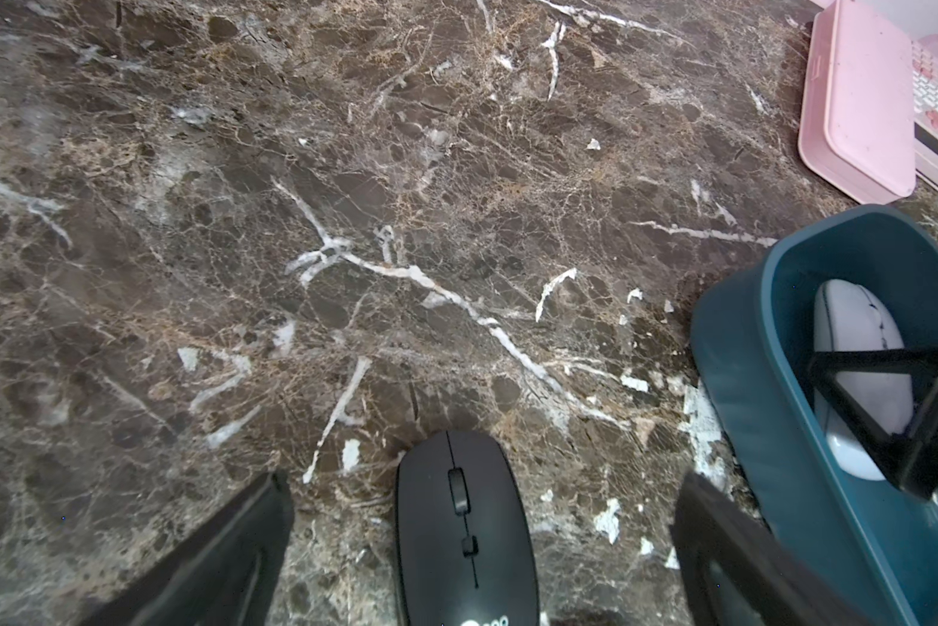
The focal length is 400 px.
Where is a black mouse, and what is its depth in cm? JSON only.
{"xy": [466, 567], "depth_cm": 16.1}
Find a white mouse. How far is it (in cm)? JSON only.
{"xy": [853, 318], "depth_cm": 24.3}
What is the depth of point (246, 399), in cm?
18.0
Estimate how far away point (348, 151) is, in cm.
22.9
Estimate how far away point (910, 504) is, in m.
0.257
